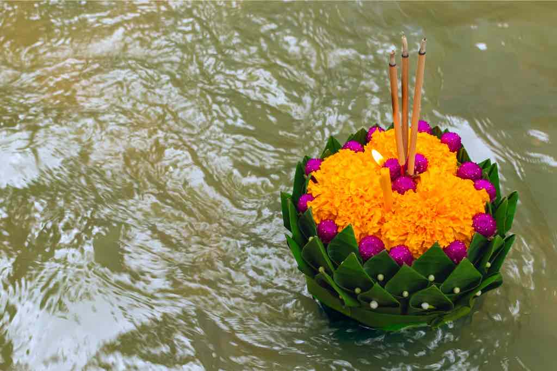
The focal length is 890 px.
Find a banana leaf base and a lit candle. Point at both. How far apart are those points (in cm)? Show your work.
Banana leaf base: pixel (384, 318), depth ~ 77.1 cm
Lit candle: pixel (384, 180), depth ~ 73.0 cm
Offset in the image plane ~ 11.9 cm
Depth offset = 77.1 - 73.0 = 4.1 cm
Distance = sqrt(offset in the image plane**2 + depth offset**2) = sqrt(11.9**2 + 4.1**2) = 12.6 cm
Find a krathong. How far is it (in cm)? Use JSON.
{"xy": [398, 220], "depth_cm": 74.8}
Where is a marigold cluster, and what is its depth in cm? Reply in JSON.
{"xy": [409, 209], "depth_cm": 74.6}
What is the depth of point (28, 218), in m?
0.941
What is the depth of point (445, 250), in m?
0.738
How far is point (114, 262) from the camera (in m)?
0.898
